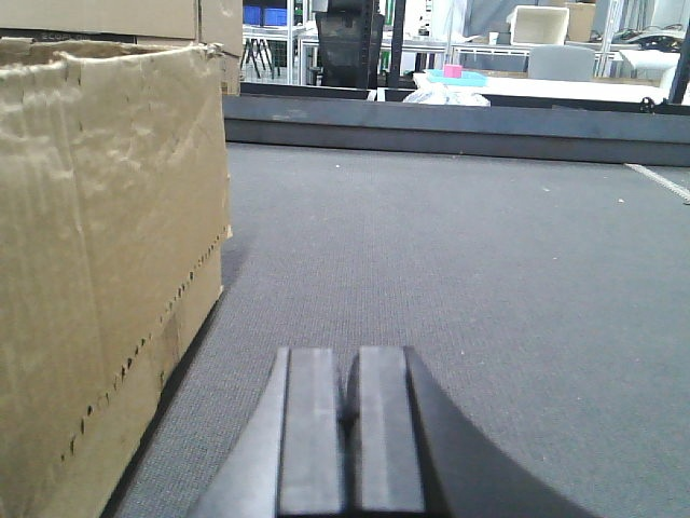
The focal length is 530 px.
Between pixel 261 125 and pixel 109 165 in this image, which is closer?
pixel 109 165

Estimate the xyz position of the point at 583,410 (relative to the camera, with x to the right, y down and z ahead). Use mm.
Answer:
(150, 106, 340)

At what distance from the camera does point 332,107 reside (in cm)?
92.3

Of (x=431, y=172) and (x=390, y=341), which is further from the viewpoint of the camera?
(x=431, y=172)

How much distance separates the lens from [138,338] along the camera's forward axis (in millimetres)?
265

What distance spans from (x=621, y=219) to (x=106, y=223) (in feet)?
2.045

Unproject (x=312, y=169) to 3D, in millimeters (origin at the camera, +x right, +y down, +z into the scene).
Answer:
(-51, -110, 825)

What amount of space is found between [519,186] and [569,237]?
189 mm

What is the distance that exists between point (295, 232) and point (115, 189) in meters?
0.374

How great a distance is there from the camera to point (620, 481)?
286 millimetres

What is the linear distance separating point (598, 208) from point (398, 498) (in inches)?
27.79

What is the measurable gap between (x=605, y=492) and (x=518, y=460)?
0.052 meters

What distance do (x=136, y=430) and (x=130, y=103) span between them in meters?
0.166

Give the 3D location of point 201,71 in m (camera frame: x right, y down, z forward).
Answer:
(-0.090, -0.106, 0.336)

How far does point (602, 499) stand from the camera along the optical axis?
0.275 m

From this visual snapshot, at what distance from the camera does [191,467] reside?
28.3 cm

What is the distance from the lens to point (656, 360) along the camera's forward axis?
39.2cm

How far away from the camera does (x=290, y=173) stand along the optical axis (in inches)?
31.64

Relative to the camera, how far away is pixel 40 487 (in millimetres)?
183

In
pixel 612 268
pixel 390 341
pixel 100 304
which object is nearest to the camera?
pixel 100 304

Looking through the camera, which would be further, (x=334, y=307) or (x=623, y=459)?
(x=334, y=307)

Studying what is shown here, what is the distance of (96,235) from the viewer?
0.207 m

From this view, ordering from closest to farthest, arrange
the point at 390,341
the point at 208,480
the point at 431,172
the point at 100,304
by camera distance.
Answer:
the point at 100,304
the point at 208,480
the point at 390,341
the point at 431,172
